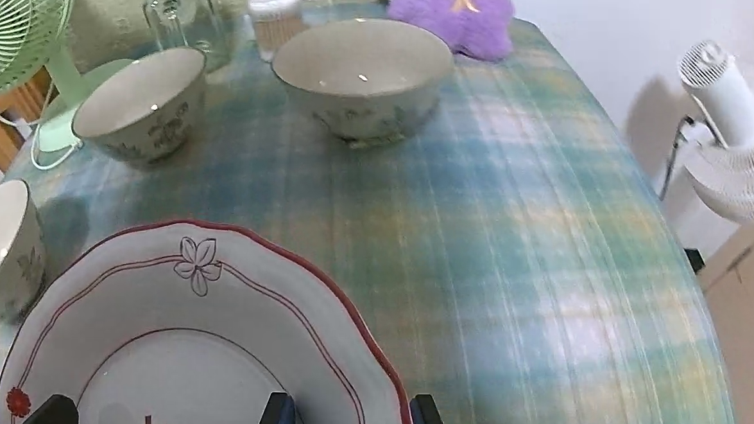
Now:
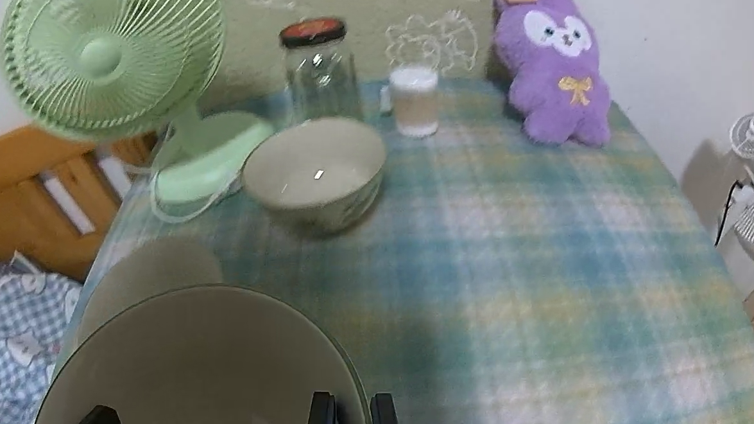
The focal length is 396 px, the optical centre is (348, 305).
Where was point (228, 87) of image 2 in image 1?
[117, 37]
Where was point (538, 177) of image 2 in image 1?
hidden
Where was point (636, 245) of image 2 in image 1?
[521, 158]
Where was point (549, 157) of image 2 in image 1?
hidden
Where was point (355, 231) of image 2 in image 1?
[184, 156]
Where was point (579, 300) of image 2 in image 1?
[421, 216]
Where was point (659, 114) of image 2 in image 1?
[595, 42]
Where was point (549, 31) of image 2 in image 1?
out of view
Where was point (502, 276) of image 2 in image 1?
[324, 191]
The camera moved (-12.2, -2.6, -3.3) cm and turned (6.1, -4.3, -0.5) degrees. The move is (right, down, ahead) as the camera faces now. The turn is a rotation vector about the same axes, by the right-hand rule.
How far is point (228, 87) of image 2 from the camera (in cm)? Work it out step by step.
Match in image 1: (117, 37)
Lens distortion: too large to triangulate
Depth ≈ 49.5 cm
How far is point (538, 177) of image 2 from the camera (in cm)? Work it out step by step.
Match in image 1: hidden, so can't triangulate
Depth ≈ 36.7 cm
